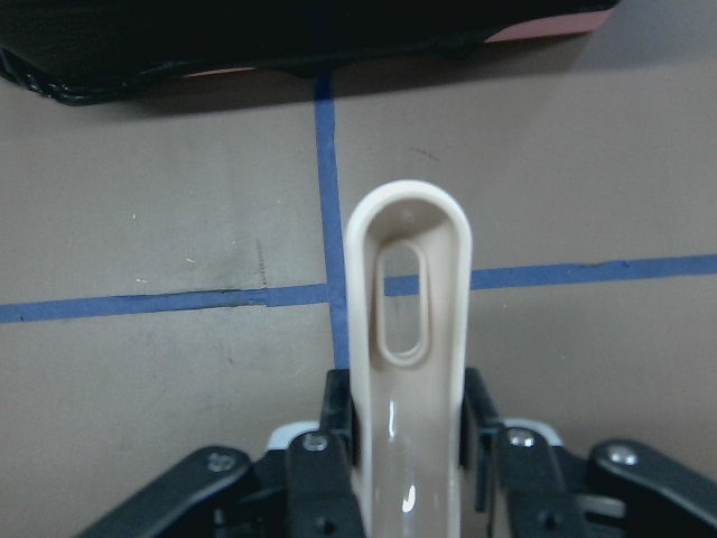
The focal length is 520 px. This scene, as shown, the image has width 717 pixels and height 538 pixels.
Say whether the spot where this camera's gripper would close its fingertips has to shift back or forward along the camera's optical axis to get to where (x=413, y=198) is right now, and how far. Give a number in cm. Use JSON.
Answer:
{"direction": "back", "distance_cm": 2.2}

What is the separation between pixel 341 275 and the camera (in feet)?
0.885

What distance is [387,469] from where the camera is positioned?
16.2 cm

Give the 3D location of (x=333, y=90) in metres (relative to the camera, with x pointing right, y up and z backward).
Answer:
(-0.019, 0.097, -0.286)

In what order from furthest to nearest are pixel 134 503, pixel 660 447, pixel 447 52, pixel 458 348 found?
pixel 447 52 > pixel 660 447 > pixel 458 348 > pixel 134 503

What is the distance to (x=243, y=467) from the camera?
0.105 m

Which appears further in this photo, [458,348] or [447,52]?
[447,52]

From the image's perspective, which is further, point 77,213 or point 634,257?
point 77,213

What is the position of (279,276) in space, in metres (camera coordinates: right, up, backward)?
(-0.046, -0.005, -0.272)

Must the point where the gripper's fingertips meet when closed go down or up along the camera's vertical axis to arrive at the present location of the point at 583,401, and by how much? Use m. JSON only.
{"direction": "down", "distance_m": 0.026}

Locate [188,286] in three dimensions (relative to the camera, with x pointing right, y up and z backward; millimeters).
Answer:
(-94, -10, -275)

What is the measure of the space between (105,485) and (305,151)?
19.9 cm

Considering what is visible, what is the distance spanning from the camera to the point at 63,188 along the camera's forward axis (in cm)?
28.8

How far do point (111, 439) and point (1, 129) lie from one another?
0.613 ft

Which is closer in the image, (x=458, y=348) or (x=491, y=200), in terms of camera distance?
(x=458, y=348)

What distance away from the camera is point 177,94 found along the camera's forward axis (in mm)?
292

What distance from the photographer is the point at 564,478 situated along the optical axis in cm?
9.7

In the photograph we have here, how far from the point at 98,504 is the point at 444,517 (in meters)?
0.194

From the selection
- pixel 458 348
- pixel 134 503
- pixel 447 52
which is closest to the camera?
pixel 134 503

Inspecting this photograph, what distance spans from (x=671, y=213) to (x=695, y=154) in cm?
3.4

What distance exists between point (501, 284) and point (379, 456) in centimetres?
13.0

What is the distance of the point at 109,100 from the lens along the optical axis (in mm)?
295

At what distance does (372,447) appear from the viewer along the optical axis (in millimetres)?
161

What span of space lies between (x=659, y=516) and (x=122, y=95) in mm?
312

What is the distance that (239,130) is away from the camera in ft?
0.939

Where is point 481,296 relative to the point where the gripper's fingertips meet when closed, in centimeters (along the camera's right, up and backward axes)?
(4.6, 2.4, -10.4)

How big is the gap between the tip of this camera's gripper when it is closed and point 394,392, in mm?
4
